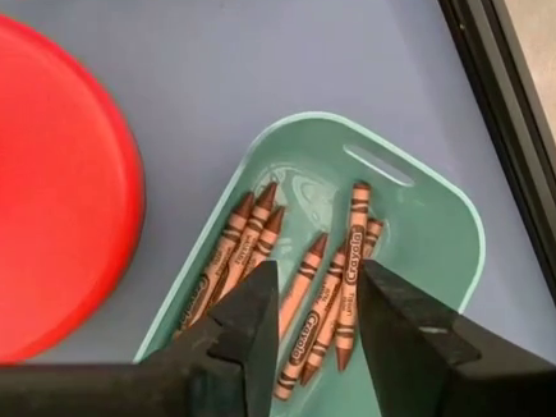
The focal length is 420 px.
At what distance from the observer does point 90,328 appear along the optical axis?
0.635 feet

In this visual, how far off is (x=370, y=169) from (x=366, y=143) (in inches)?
0.94

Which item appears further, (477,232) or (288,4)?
(288,4)

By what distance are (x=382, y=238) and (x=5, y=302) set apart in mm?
168

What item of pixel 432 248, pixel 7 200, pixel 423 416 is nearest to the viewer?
pixel 423 416

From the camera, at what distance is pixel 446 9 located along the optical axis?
21.3cm

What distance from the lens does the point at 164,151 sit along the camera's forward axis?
195 mm

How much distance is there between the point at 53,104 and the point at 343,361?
0.171 meters

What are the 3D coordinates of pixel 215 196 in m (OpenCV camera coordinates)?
(-0.030, -0.006, 0.201)

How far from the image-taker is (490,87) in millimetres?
212

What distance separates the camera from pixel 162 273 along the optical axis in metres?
0.198

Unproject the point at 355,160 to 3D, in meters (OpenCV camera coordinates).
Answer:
(0.033, -0.020, 0.177)

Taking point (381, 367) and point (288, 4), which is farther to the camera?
point (288, 4)

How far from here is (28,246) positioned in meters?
0.162

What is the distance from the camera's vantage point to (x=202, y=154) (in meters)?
0.198

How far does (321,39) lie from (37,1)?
12.8 cm

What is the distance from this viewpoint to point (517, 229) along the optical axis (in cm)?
23.5

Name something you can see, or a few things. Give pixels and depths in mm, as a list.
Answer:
- teal tray (435, 238): 182 mm
